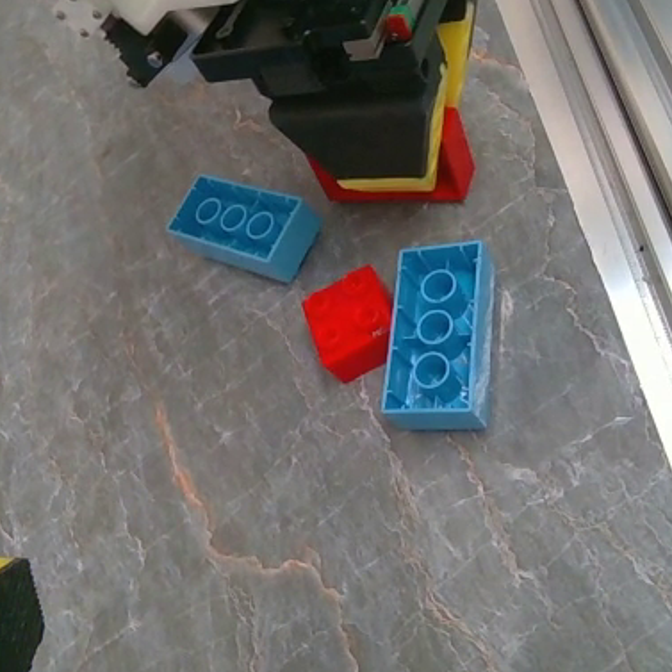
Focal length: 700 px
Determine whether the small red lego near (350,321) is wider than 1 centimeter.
yes
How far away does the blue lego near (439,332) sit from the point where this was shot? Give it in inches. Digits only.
9.9
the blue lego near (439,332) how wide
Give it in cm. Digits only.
3.5
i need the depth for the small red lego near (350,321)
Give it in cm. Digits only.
26.2
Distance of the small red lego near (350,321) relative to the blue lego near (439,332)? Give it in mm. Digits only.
34
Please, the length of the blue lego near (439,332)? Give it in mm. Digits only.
66
